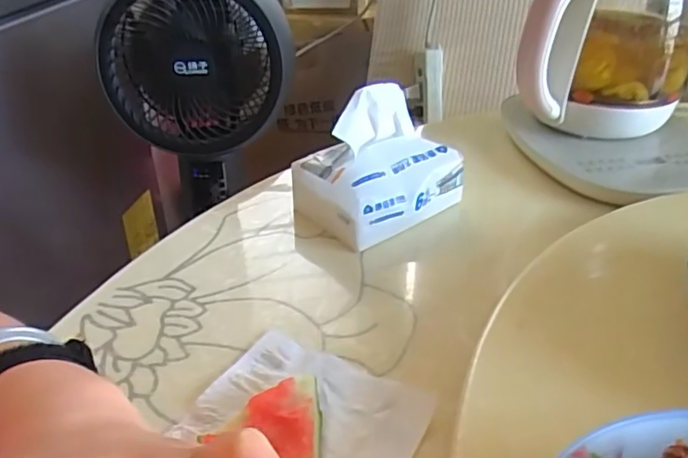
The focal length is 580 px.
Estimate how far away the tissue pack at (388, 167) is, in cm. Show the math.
Edges: (294, 208), (408, 106)
Actual size ≈ 13.8 cm
Size in pixels = √((408 - 294)² + (208 - 106)²) = 153 px
Distance = focal length × actual size / size in pixels = 580 × 13.8 / 153 = 52.3 cm
